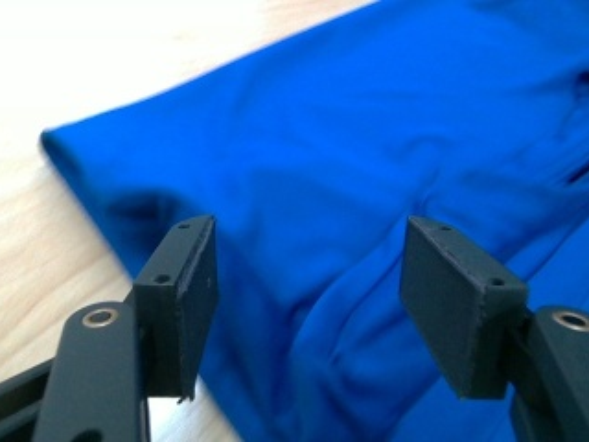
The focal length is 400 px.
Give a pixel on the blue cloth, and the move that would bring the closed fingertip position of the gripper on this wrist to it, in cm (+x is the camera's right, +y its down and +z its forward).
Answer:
[365, 166], offset (2.7, -3.1, 6.4)

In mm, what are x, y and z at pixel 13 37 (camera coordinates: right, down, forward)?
(-159, -104, 218)

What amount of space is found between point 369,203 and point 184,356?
113mm

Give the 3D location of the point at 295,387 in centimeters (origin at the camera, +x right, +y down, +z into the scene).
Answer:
(0.0, 4.4, 10.5)

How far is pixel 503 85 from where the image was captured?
22.3 cm

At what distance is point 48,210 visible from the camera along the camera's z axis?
15.4cm

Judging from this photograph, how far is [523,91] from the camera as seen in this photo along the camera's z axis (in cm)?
22.2

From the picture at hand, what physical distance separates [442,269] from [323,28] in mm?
198

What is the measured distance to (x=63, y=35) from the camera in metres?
0.222

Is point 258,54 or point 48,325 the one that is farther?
point 258,54

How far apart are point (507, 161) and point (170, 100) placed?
0.529 feet

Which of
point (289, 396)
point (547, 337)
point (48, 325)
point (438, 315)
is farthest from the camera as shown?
point (48, 325)

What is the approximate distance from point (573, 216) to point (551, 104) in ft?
0.252

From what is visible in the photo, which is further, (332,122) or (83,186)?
(332,122)

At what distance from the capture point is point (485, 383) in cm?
7.2

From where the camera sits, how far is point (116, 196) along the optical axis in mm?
149

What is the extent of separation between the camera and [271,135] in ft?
0.605

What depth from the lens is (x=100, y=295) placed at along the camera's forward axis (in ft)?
0.444
